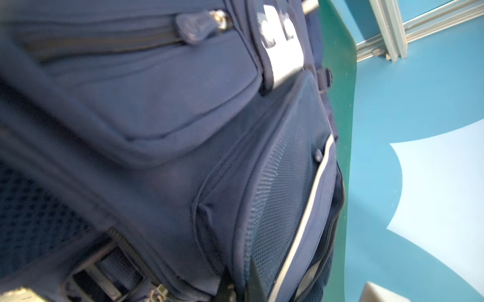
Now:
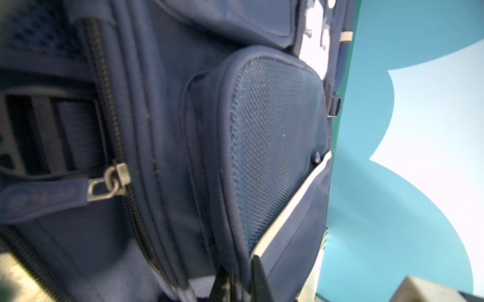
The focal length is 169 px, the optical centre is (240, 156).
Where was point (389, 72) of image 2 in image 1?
[392, 145]
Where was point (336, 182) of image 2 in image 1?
[352, 254]
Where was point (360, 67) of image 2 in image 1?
[363, 138]
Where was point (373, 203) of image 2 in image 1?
[398, 286]
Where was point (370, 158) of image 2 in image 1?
[387, 230]
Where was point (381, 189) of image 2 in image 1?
[405, 269]
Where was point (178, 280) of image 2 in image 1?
out of view
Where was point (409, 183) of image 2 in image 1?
[438, 266]
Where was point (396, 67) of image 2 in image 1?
[397, 141]
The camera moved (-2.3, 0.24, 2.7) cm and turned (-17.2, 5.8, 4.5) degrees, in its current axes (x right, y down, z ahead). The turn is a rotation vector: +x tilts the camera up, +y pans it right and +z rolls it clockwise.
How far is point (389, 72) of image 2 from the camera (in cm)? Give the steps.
In image 1: (392, 145)
Lens distortion: small
Without the rotation = (392, 145) rotated by (17.2, -5.8, -4.5) degrees = (370, 83)
Disparity in x = 370 - 389 = -19 px
Pixels from centre = 370 - 240 = 130 px
Depth = (focal length × move right - pixels from centre × move ahead) / disparity = (169 × (-2.3) - 130 × 2.7) / (-19) = (-388.7 - 351) / (-19) = -739.7 / (-19) = 38.9 cm
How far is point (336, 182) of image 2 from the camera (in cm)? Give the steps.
In image 1: (352, 254)
Lens distortion: small, but non-square pixels can throw off triangulation
Depth ≈ 50.1 cm
